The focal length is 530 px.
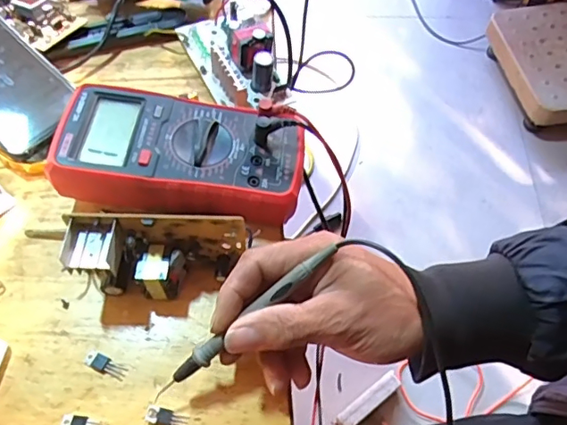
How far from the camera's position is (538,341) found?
1.033ft

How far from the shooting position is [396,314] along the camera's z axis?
1.001 feet

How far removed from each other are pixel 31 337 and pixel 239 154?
19.3cm

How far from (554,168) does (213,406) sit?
3.229 feet

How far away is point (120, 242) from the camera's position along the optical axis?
343 mm

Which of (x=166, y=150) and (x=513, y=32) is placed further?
(x=513, y=32)

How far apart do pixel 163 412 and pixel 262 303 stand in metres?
0.098

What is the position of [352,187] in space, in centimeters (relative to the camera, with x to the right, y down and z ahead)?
(14.0, -5.2, 107.0)

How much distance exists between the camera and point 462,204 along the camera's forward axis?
3.494 ft

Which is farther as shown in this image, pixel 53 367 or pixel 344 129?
pixel 344 129

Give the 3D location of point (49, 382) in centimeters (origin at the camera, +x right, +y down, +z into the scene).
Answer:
(-15.4, 11.2, 34.5)

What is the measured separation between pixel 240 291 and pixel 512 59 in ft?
3.455

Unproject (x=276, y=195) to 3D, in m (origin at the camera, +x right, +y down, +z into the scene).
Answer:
(-0.005, -0.012, 0.376)

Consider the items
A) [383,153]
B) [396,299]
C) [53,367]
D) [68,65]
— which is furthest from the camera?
[383,153]

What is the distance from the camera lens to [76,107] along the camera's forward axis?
395 mm

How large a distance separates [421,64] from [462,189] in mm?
346

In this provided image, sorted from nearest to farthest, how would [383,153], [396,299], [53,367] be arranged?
[396,299] < [53,367] < [383,153]

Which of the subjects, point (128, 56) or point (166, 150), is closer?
point (166, 150)

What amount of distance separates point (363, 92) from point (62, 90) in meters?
0.841

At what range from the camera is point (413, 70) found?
1.225m

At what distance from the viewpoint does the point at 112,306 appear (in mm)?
369

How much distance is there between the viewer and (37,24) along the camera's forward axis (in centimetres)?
48.0

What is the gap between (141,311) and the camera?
1.208ft
